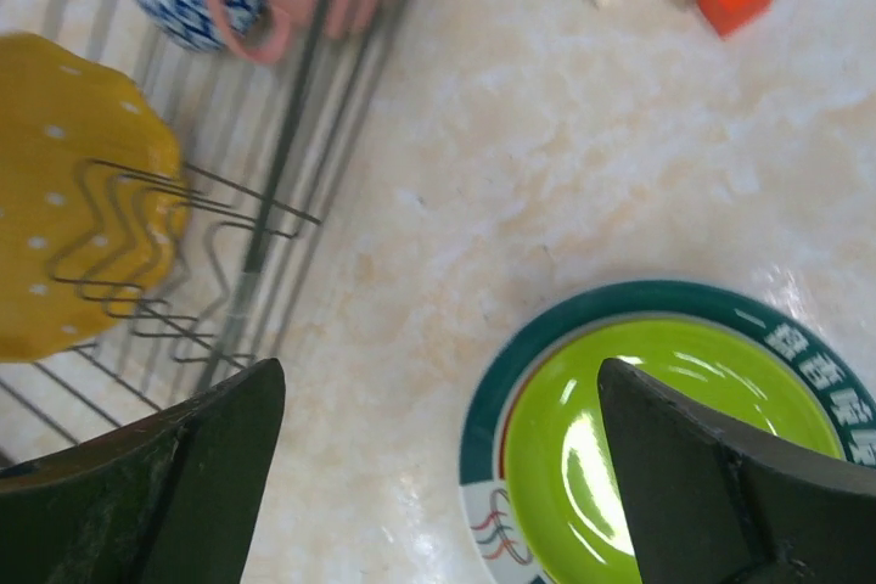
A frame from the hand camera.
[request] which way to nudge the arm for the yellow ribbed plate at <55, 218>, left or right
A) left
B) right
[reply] A)
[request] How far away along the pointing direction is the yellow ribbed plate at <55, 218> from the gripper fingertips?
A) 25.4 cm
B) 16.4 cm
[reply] B)
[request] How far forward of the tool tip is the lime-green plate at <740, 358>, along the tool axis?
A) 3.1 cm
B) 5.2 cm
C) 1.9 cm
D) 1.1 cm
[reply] B)
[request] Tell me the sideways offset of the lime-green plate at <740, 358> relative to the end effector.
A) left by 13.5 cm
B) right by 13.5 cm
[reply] B)
